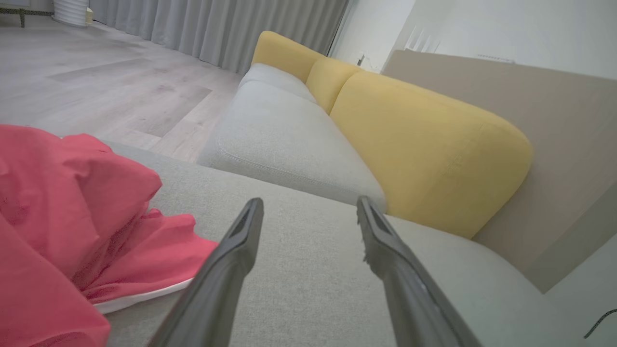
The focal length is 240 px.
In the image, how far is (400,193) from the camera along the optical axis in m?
0.760

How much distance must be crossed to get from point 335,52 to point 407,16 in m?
1.551

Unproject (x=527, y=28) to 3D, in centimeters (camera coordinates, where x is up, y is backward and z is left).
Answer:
(75.2, -106.0, -105.2)

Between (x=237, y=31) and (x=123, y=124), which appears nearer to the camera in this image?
(x=123, y=124)

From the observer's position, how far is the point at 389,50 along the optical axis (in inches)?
68.20

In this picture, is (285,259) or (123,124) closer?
(285,259)

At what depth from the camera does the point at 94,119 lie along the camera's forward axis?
3.413ft

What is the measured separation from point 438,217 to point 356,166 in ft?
0.957

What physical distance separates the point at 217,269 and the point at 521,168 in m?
0.870

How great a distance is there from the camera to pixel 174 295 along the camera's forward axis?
0.205 meters

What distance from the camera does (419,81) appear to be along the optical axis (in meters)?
1.342

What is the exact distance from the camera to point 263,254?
0.284 meters

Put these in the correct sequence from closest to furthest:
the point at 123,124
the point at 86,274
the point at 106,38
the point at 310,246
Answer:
the point at 86,274 → the point at 310,246 → the point at 123,124 → the point at 106,38

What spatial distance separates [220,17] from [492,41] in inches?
121.88

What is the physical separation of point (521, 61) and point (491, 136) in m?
0.822

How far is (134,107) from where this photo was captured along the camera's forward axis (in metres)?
1.282

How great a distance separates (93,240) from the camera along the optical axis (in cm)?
14.9

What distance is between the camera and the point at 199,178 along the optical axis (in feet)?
1.239

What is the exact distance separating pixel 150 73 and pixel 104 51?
49.1 cm

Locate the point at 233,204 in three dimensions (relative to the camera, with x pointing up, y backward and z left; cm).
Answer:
(-3.0, -34.7, 11.1)

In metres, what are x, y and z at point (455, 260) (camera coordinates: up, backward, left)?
(-0.153, -0.466, -0.294)

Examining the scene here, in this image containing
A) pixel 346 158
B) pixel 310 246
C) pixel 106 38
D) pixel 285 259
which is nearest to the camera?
pixel 285 259

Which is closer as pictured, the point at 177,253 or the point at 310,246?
the point at 177,253
